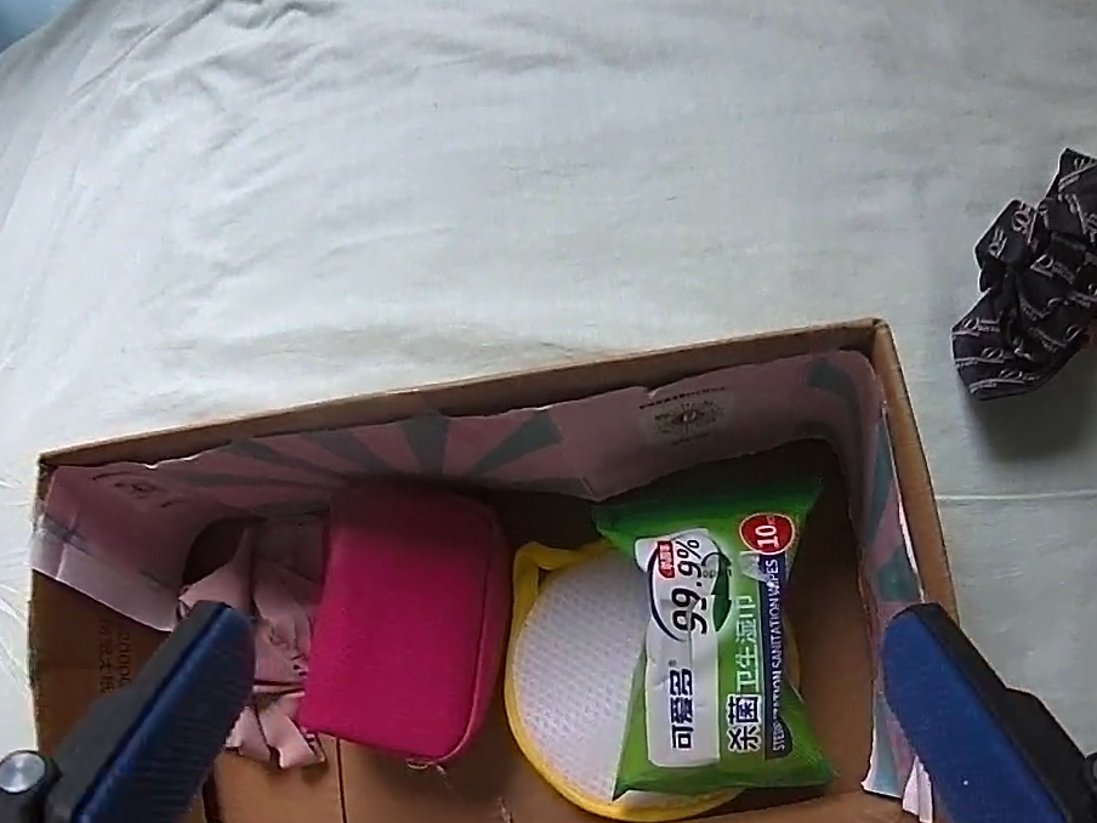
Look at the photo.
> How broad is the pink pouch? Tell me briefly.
For the pink pouch, the width is 6.8 centimeters.
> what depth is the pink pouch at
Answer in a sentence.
The estimated depth of the pink pouch from the camera is 25.0 centimeters.
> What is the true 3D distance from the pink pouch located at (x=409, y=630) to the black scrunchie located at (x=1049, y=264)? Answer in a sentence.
The distance from the pink pouch located at (x=409, y=630) to the black scrunchie located at (x=1049, y=264) is 25.7 centimeters.
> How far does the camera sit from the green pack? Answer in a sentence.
The green pack appears at a camera distance of 21.1 centimeters.
